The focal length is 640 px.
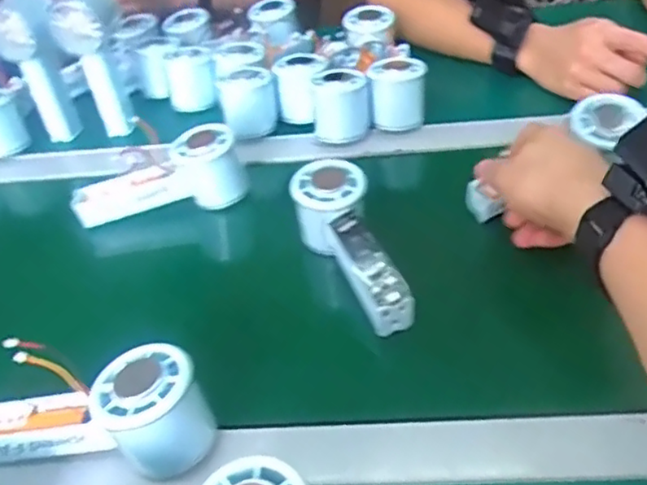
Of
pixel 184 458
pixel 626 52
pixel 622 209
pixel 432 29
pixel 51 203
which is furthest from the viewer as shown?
pixel 432 29

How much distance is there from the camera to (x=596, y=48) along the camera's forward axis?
63.0 cm

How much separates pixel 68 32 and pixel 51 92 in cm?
10.9

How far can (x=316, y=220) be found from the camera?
1.667 feet

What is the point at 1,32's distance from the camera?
2.287 ft

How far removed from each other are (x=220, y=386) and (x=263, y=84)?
374 millimetres

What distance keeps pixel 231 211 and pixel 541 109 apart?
390 mm

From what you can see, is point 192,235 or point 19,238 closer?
point 192,235

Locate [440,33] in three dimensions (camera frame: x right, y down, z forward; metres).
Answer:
(0.164, -0.292, 0.891)

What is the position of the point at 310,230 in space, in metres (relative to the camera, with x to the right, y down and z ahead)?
(-0.010, -0.009, 0.514)

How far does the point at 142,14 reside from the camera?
0.84m

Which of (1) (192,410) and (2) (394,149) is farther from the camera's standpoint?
(2) (394,149)

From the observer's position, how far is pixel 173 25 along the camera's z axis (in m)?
0.83

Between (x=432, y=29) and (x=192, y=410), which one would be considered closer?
(x=192, y=410)

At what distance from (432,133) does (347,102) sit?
3.87 inches

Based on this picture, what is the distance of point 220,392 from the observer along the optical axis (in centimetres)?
80.7

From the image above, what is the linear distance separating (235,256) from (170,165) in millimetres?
130

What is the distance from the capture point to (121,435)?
1.157 feet

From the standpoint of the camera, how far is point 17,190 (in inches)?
28.49

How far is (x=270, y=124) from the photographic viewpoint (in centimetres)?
69.1

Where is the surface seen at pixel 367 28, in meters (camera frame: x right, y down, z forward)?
(0.052, -0.253, 0.759)

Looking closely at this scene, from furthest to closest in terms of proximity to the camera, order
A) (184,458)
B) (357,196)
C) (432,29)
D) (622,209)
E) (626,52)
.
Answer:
(432,29) > (626,52) > (357,196) > (184,458) > (622,209)

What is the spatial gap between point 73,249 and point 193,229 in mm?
428
